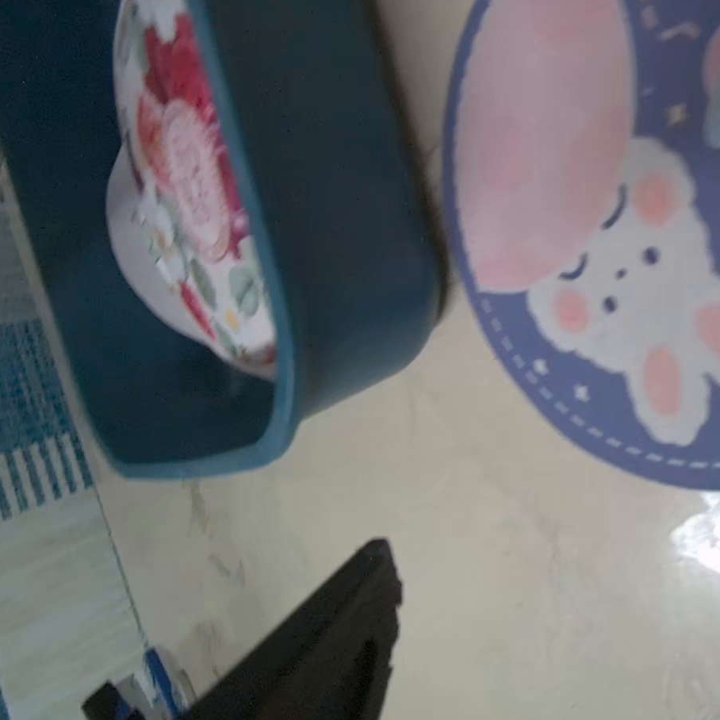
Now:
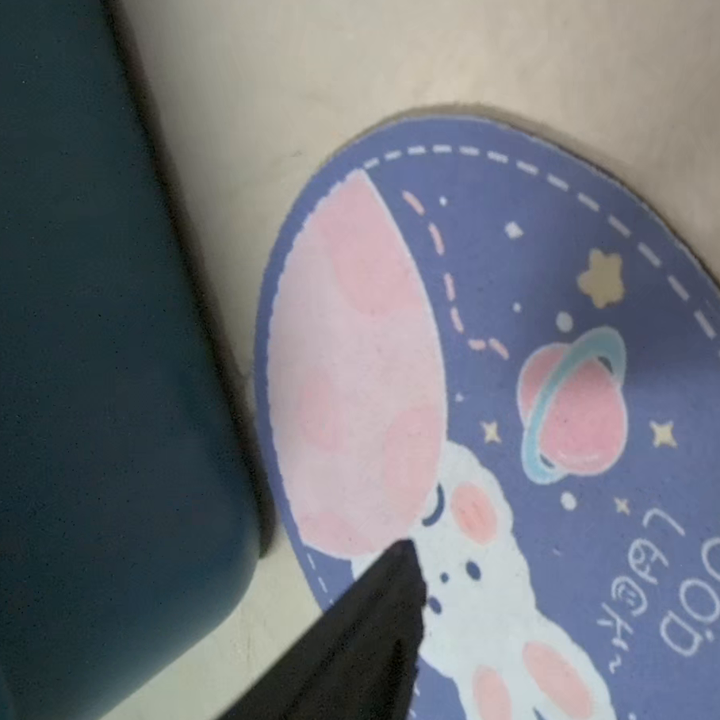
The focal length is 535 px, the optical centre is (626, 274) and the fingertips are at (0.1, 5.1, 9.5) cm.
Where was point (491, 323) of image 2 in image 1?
[683, 8]
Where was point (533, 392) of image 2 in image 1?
out of view
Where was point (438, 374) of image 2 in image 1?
[627, 76]
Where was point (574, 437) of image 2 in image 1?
out of view
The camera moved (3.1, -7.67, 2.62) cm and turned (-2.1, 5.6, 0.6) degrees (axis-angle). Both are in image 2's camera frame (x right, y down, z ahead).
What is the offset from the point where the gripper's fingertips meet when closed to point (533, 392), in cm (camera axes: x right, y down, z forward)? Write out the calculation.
In image 1: out of view, so can't triangulate
Depth by eye ~ 10.8 cm
Right of the camera ~ -1.9 cm
Down from the camera ~ 2.2 cm
From the fingertips = (right, down, depth) - fingertips = (-1.9, 2.2, 10.8) - (0.1, 5.1, 9.5) = (-2.0, -2.9, 1.3) cm
Would closing now pinch that exact spot? no
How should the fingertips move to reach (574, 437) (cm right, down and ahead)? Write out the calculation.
In image 1: out of view, so can't triangulate
Depth by eye ~ 10.5 cm
Right of the camera ~ -1.0 cm
Down from the camera ~ 3.0 cm
From the fingertips = (right, down, depth) - fingertips = (-1.0, 3.0, 10.5) - (0.1, 5.1, 9.5) = (-1.1, -2.1, 1.0) cm
Would closing now pinch that exact spot? no
